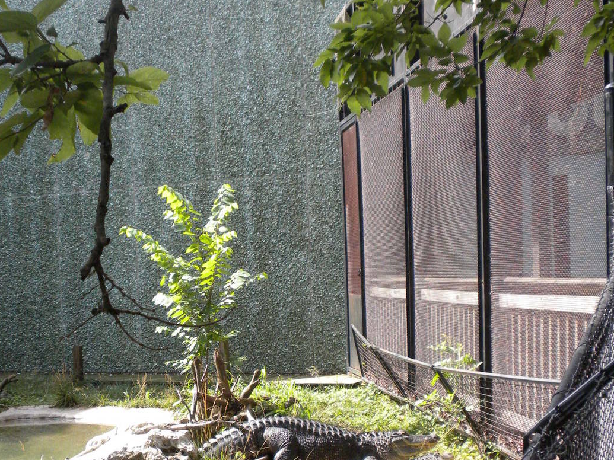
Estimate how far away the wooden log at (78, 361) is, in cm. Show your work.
Edge pixels: (76, 344), (78, 383)
Real size ~ 40.7 cm
Apparent size = sqrt((78 - 76)**2 + (383 - 344)**2) = 39 px
Focal length ~ 1010 px
Depth = focal length * real size / apparent size = 1010 * 40.7 / 39 = 1054.0 cm
